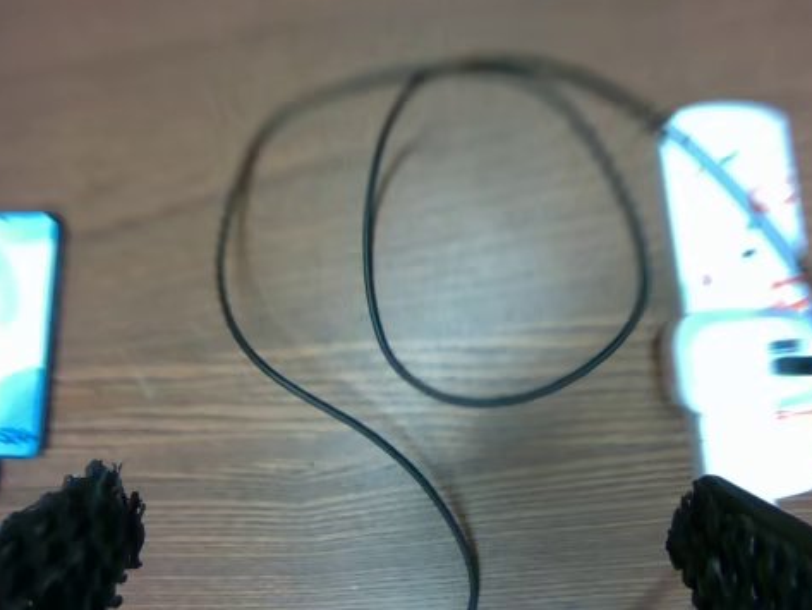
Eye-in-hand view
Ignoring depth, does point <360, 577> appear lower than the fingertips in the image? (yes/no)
yes
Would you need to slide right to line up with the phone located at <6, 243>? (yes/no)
no
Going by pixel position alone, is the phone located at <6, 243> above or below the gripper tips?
above
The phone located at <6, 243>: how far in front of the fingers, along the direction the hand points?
28.1 centimetres
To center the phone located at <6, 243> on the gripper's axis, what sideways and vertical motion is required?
left by 28.1 centimetres, then down by 4.9 centimetres
